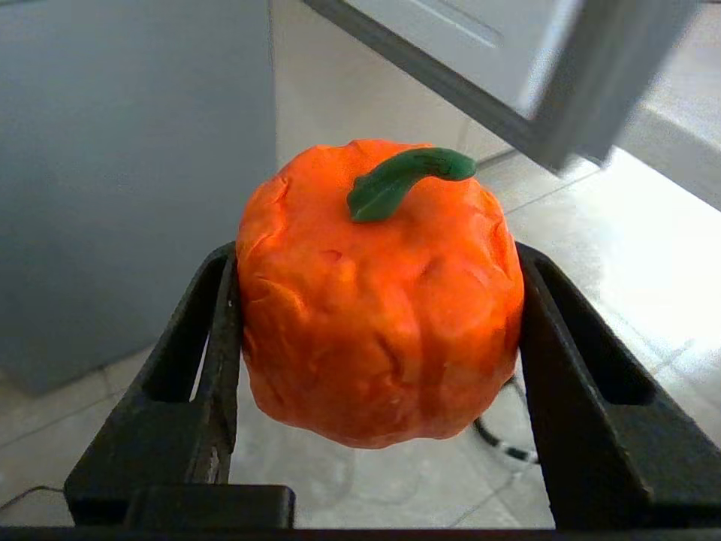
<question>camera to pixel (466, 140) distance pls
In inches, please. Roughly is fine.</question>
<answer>60 in.</answer>
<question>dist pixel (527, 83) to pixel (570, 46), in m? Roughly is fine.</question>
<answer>0.04 m.</answer>
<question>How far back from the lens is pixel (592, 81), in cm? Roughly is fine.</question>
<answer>35 cm.</answer>
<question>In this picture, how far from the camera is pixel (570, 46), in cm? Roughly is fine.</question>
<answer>34 cm.</answer>
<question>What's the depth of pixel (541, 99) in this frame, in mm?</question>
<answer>380 mm.</answer>
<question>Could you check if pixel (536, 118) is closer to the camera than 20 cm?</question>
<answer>Nope.</answer>
